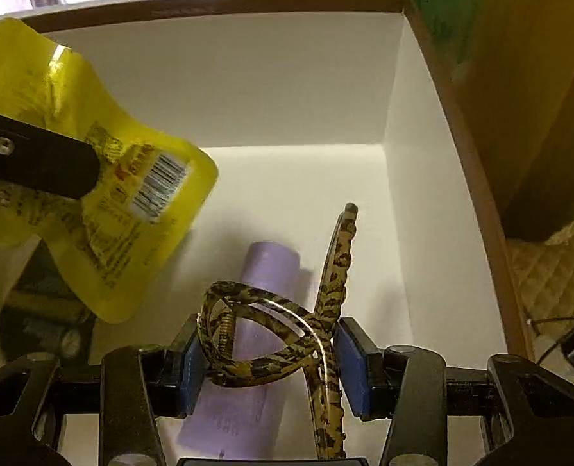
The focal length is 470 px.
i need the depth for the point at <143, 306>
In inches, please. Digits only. 9.5
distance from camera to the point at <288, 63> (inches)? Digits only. 9.9
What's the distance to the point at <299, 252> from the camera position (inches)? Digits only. 10.2
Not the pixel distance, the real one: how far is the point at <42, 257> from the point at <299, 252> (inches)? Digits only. 5.6
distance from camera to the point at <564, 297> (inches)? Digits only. 22.2
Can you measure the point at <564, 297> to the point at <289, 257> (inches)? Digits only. 19.8
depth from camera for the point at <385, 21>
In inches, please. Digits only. 9.0
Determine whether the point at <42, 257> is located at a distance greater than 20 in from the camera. No.
